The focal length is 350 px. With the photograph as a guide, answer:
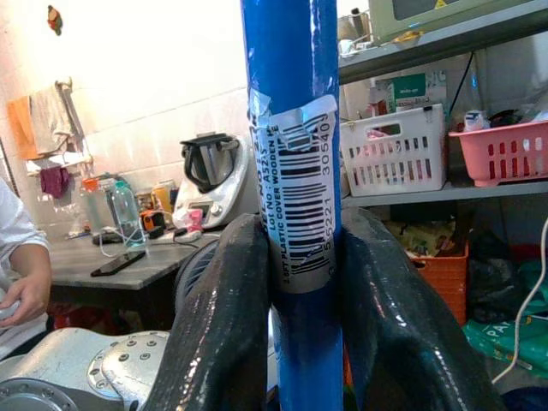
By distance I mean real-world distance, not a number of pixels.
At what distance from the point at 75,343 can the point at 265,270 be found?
200 millimetres

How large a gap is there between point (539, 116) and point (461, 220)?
1.126 feet

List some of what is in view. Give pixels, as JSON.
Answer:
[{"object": "person", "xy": [17, 274]}]

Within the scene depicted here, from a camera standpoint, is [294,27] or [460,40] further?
[460,40]

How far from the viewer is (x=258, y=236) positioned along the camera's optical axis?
7.7 cm

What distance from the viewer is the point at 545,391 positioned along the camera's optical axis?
0.822 meters

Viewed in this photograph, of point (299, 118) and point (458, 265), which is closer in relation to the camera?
point (299, 118)

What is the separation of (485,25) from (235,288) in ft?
2.857

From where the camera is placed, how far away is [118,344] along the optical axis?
8.54 inches

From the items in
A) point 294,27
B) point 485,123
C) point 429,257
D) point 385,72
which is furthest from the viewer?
point 385,72

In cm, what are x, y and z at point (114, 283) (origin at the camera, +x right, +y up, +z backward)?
(-44.6, -23.0, -97.2)

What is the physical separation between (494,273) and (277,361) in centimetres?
89.5

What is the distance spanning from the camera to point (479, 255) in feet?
2.816

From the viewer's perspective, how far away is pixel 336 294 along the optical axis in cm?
8.4

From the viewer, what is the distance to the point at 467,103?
1068 millimetres

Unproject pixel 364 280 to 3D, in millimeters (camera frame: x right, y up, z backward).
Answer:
(18, -15, -67)

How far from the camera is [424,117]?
2.605 ft

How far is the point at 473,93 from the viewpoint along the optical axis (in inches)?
41.56
